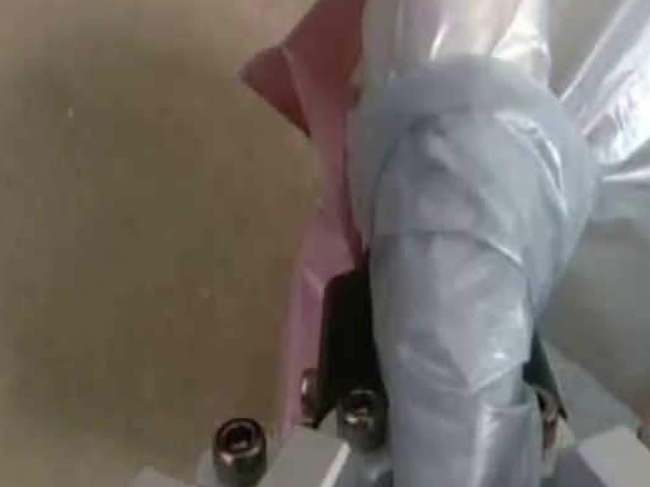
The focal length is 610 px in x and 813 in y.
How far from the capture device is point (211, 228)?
1.240 ft

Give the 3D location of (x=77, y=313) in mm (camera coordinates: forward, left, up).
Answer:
(337, 132, -28)

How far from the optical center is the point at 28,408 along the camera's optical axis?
31.8cm

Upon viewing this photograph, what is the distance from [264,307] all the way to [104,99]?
13.3 centimetres

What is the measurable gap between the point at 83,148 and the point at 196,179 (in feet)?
0.212

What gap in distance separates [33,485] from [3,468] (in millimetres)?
15

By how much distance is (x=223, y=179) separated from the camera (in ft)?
1.275

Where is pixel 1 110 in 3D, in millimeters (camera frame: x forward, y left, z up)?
(353, 180, 56)

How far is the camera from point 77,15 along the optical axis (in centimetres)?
38.2

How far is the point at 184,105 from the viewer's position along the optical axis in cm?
39.2

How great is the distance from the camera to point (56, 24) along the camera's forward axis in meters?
0.376

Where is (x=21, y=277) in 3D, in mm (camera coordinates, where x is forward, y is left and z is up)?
(333, 159, -13)

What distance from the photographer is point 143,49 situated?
392 mm

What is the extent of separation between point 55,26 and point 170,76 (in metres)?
0.069

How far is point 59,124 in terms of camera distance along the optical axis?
1.189 feet

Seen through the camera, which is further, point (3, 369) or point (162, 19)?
point (162, 19)

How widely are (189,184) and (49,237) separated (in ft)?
0.266

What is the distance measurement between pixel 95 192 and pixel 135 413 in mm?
97

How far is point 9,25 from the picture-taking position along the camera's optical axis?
366mm
